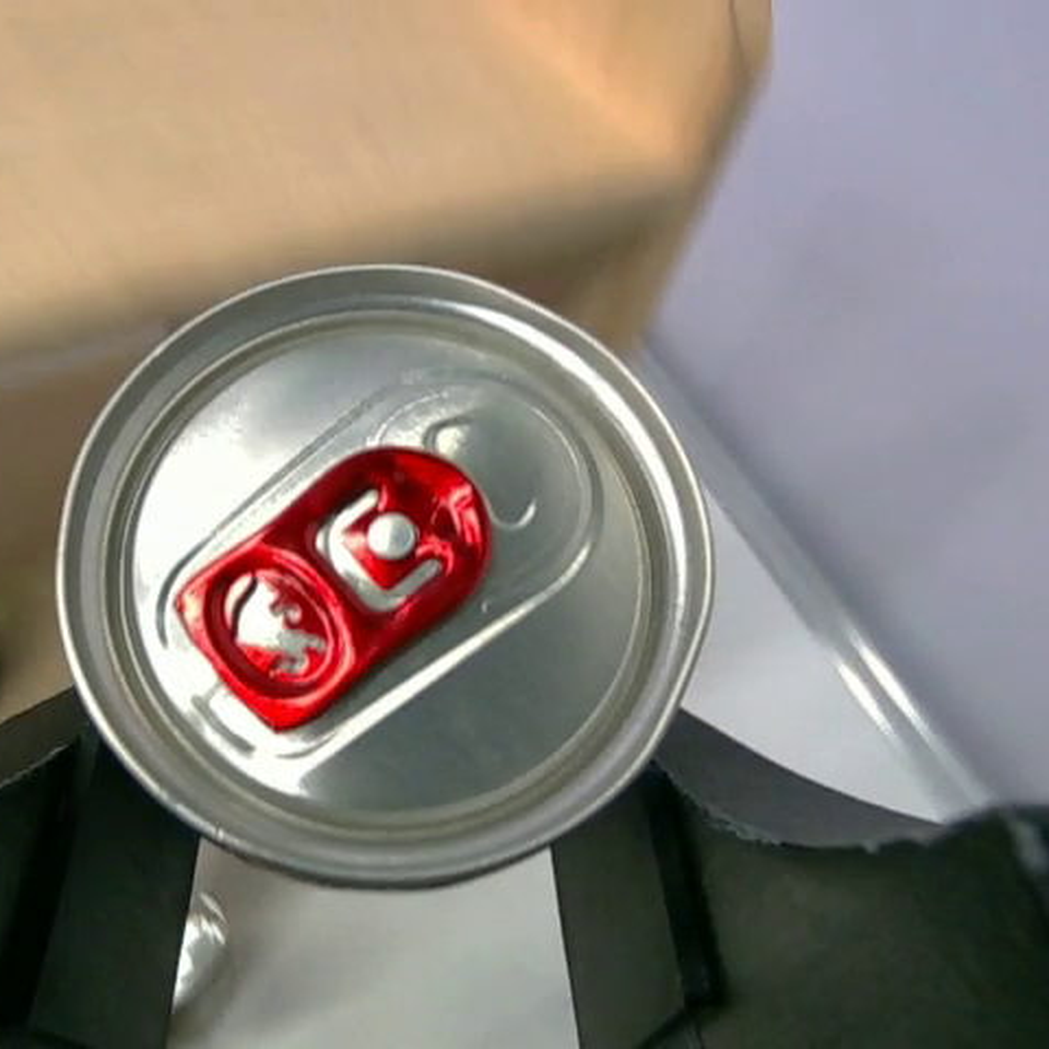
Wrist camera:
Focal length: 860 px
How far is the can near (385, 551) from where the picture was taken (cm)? 8.3
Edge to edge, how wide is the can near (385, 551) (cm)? 6.4
